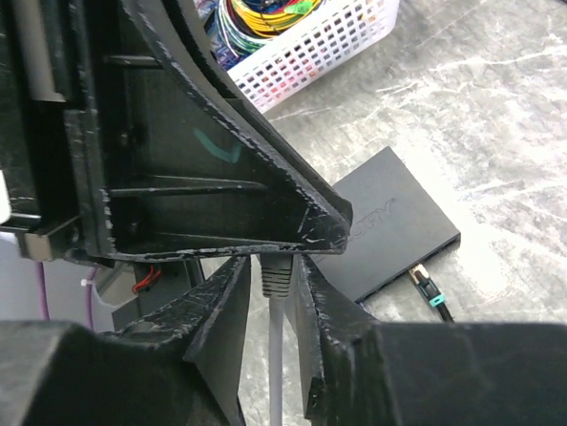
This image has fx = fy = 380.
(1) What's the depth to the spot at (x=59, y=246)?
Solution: 11.3 cm
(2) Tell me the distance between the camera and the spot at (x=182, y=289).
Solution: 40.2 cm
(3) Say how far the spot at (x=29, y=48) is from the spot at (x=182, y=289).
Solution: 33.2 cm
